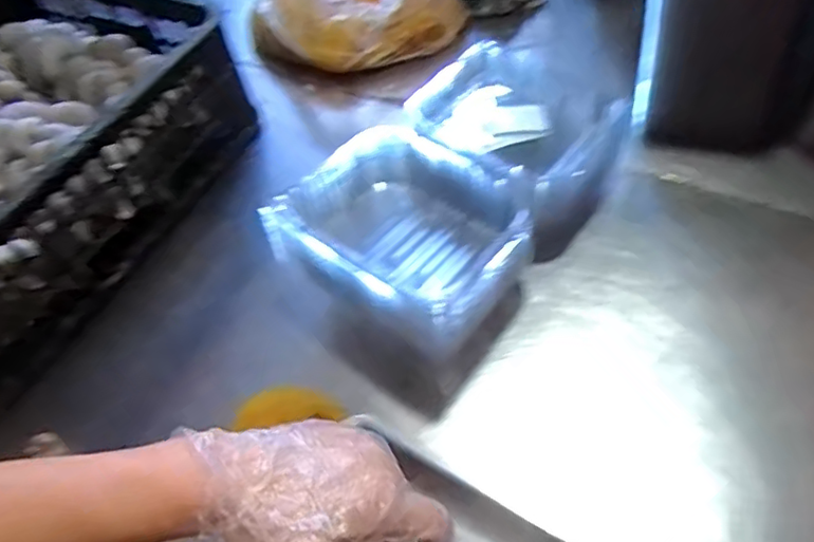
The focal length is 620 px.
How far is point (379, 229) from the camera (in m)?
0.515
